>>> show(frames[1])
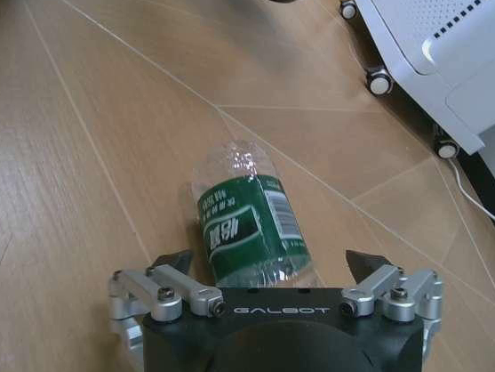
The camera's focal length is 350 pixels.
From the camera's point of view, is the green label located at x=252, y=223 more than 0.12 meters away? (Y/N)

Y

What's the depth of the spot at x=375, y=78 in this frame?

0.765 meters

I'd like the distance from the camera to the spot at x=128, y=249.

0.203 meters

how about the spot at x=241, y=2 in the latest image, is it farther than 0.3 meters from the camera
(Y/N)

Y

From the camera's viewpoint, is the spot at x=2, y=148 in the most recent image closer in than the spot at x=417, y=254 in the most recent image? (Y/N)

Y

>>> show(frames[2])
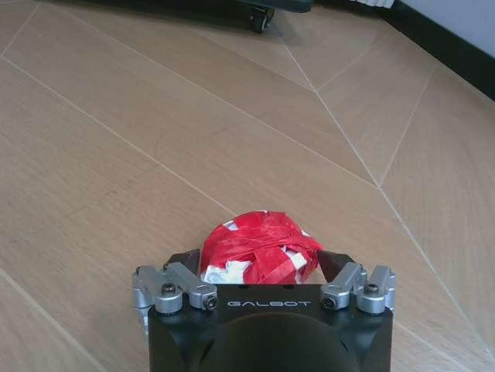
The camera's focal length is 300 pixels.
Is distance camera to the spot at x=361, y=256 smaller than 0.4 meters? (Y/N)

Y

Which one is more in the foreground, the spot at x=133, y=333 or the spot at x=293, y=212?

The spot at x=133, y=333

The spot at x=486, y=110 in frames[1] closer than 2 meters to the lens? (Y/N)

Y

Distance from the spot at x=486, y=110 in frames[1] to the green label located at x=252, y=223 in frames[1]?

0.813 meters

